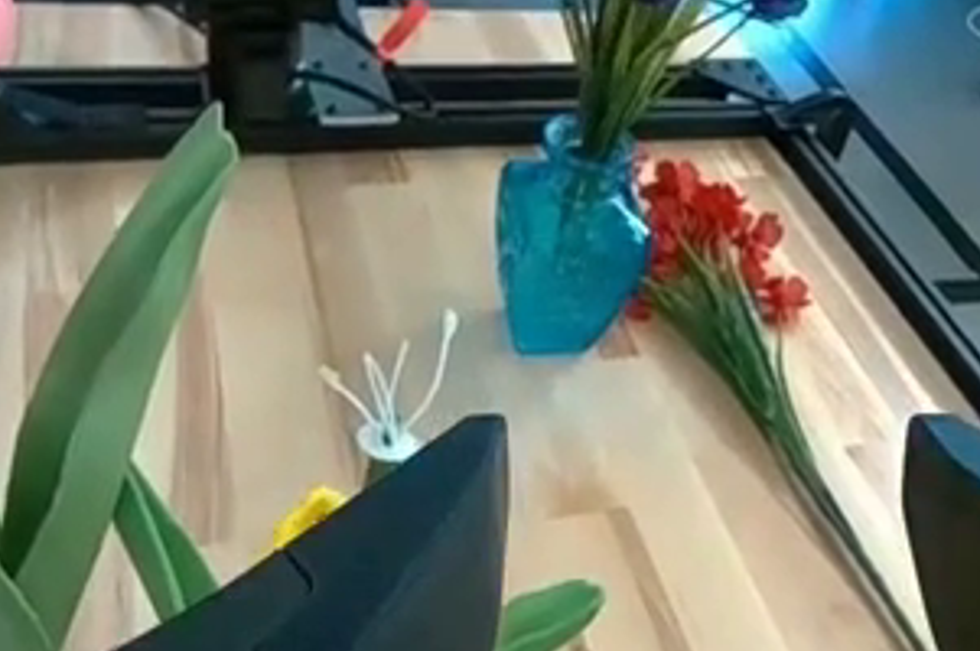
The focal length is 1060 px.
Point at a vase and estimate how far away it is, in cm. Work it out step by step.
Position in the image: (568, 219)
Edges: (496, 234), (649, 234)
Size in pixels = 649 - 496 = 153 px
Physical size: about 7.9 cm
Distance from the camera = focal length * physical size / size in pixels = 1060 * 7.9 / 153 = 54.7 cm
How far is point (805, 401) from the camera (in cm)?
59.3
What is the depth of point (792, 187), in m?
0.754
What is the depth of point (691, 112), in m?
0.772
